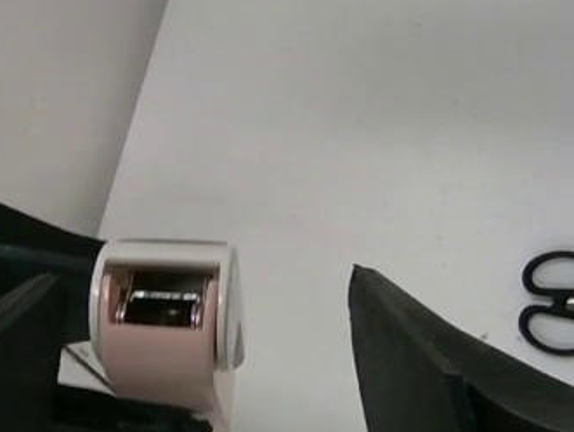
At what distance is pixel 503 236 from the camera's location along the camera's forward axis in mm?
473

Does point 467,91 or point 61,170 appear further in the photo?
point 61,170

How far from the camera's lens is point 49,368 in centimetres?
13.1

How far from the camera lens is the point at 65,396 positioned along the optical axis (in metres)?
0.15

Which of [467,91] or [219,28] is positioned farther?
[219,28]

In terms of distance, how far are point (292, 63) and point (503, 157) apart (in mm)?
247

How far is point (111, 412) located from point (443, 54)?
17.67 inches

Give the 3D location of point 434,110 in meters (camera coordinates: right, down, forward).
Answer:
(0.111, -0.081, 0.531)

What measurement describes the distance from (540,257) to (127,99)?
0.59m

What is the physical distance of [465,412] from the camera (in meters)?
0.08

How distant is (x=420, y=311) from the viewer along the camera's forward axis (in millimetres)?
118

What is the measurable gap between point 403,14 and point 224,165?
0.769 feet

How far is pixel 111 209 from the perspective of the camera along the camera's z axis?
2.745 ft

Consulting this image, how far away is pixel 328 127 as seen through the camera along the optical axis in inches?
23.83

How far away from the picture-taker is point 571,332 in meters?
0.43

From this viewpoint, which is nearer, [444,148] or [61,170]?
[444,148]

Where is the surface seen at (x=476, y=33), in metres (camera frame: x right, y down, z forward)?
(0.140, -0.136, 0.518)

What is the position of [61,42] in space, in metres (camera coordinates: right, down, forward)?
(-0.273, -0.210, 0.803)

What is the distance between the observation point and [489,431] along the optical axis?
0.07 metres

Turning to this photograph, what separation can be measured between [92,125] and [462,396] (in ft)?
2.71

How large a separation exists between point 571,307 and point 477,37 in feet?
0.69

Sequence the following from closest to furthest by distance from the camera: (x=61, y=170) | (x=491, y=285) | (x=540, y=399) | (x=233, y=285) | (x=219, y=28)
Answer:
(x=540, y=399) → (x=233, y=285) → (x=491, y=285) → (x=219, y=28) → (x=61, y=170)

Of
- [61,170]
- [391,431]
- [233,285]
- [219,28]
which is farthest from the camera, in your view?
[61,170]
